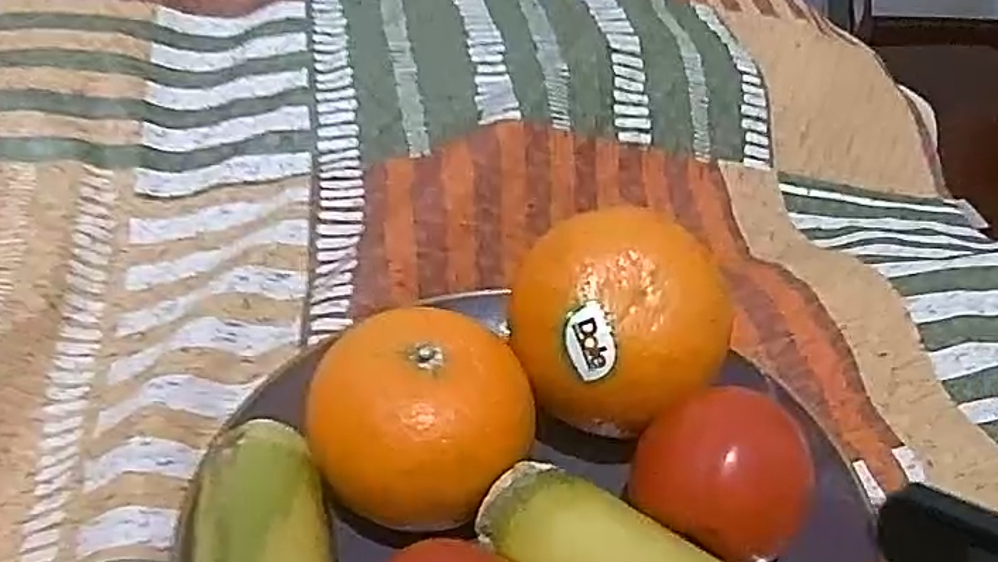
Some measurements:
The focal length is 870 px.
Input: For this image, determine the depth of the smaller orange at <419, 401>. In centimetres, please. Number only.
Output: 22.1
Input: the smaller orange at <419, 401>, width
In centimetres, please. Number only.
Output: 5.7
Input: Work out how far the bedspread at <4, 211> is from the larger orange at <616, 300>. In centimetres, please. Number only.
Output: 23.8
Input: So how far away from us is the larger orange at <616, 300> in this picture (centimetres)? Number only.
Output: 23.3
